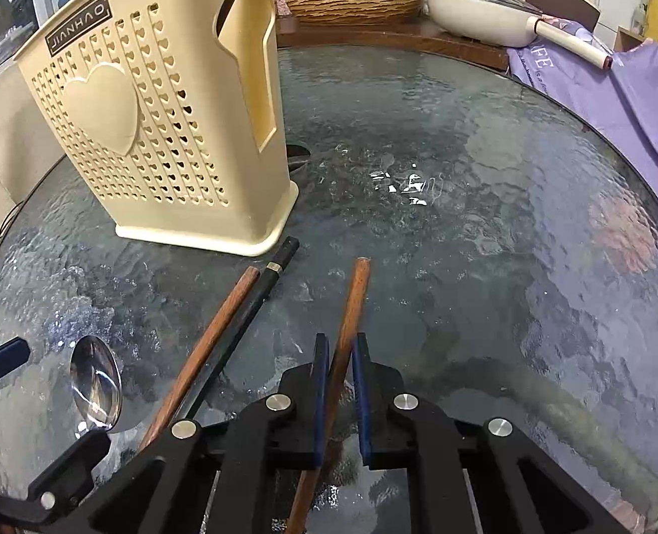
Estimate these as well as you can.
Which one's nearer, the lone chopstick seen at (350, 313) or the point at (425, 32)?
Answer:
Going with the lone chopstick seen at (350, 313).
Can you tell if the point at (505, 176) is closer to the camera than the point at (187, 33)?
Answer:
no
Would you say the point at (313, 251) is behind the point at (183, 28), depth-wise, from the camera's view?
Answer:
yes
